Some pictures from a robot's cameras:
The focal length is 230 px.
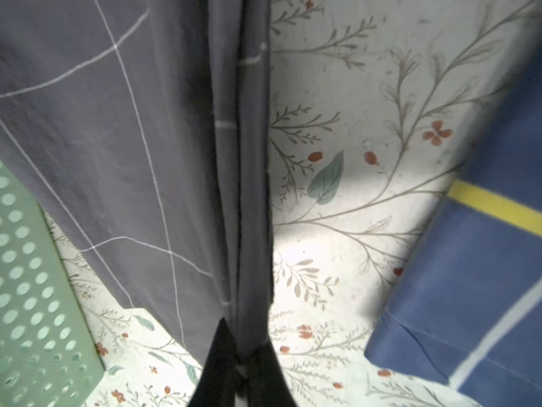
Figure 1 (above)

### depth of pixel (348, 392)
Approximately 19 cm.

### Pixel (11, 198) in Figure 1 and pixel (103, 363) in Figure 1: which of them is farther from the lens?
Pixel (103, 363) in Figure 1.

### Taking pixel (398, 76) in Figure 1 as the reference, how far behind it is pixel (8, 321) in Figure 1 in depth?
Approximately 4 cm.

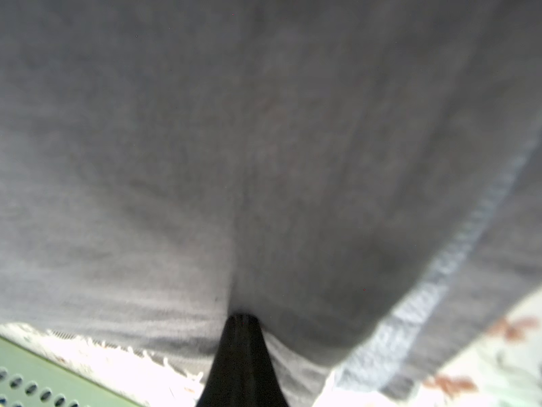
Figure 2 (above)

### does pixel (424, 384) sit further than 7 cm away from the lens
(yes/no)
Yes.

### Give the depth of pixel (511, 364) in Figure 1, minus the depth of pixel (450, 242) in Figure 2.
8 cm.

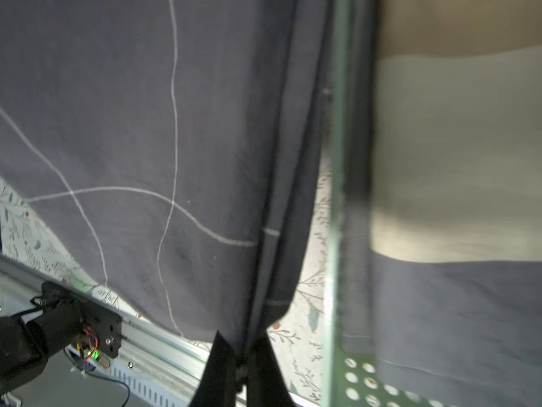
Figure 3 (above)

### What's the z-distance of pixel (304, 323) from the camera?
Approximately 26 cm.

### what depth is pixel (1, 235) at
Approximately 42 cm.

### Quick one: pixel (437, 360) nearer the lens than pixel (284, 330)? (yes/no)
Yes.

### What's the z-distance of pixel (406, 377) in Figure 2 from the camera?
Approximately 11 cm.

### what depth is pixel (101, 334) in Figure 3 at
Approximately 35 cm.

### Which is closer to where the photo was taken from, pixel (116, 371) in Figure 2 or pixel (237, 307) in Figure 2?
Pixel (237, 307) in Figure 2.

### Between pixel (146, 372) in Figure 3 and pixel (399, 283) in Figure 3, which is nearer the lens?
Pixel (399, 283) in Figure 3.

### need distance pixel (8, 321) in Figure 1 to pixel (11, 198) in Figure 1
Approximately 9 cm.

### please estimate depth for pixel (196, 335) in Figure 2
Approximately 12 cm.

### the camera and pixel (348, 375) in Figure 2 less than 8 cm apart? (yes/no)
No.

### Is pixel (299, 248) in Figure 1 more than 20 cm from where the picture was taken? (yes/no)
No.

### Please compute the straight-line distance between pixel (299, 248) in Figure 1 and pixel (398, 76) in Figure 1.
Approximately 11 cm.

